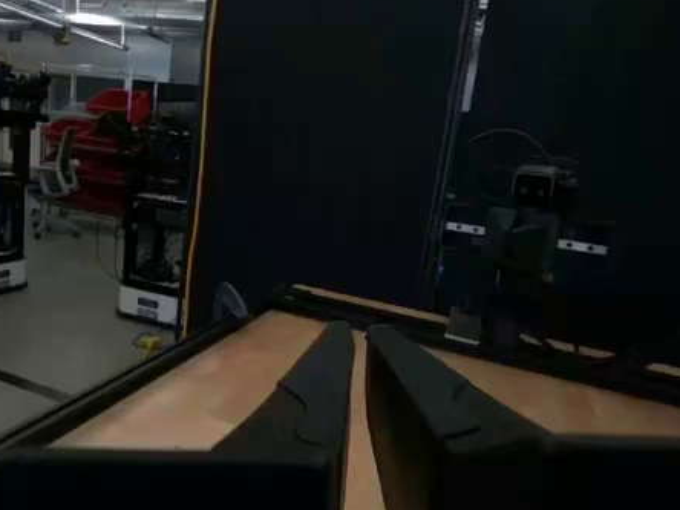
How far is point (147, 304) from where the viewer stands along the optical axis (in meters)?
3.09

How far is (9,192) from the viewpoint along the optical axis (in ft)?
10.75

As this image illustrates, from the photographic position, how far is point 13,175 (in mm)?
3266

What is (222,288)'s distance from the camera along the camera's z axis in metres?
0.77

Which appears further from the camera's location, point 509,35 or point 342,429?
point 509,35

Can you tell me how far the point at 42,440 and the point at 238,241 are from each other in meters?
1.32

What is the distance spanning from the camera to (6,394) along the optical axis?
204.6 centimetres

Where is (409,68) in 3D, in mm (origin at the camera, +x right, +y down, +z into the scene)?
(198, -540, 1453)

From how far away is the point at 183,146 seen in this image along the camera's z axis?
8.973 feet

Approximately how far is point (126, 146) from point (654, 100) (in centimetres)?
260.0

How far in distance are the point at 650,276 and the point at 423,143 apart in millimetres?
692

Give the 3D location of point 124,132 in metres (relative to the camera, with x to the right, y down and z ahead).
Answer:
(-1.283, -0.729, 2.855)

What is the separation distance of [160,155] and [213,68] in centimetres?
131.2

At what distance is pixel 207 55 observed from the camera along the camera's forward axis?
1643 millimetres

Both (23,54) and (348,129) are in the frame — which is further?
(23,54)

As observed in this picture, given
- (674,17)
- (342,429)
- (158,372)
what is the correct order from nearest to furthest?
(342,429)
(158,372)
(674,17)

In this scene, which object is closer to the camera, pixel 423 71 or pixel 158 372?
pixel 158 372

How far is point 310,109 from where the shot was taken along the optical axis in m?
1.56

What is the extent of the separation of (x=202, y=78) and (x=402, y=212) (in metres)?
0.82

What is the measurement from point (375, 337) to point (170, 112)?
3117 millimetres

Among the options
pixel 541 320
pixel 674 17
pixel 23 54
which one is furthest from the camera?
pixel 23 54

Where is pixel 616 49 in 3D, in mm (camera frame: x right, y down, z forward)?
(698, -521, 1308)

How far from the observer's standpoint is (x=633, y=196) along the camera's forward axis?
1339mm
